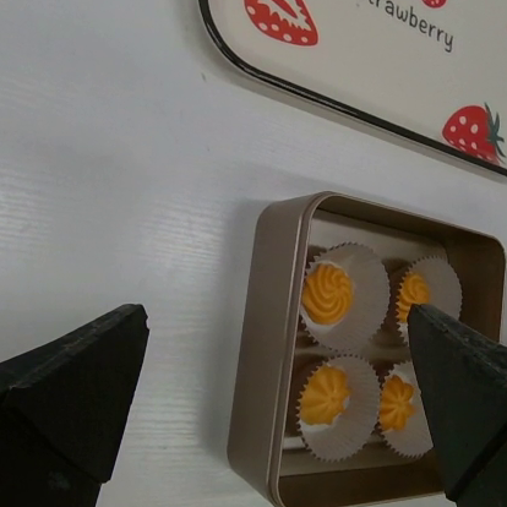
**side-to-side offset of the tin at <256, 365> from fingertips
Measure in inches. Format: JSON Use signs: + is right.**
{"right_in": -0.7}

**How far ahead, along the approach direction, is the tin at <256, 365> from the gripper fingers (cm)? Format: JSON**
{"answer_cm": 4.9}

